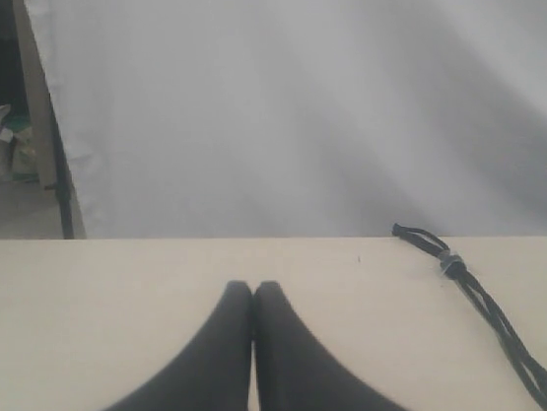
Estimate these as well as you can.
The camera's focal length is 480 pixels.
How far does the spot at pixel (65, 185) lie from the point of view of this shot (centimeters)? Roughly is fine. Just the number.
97
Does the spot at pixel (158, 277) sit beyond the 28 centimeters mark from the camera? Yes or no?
Yes.
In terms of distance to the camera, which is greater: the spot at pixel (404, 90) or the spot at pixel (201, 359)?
spot at pixel (404, 90)
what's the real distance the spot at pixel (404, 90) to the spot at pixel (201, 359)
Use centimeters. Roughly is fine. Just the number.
94
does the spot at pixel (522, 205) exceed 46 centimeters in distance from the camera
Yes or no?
Yes.
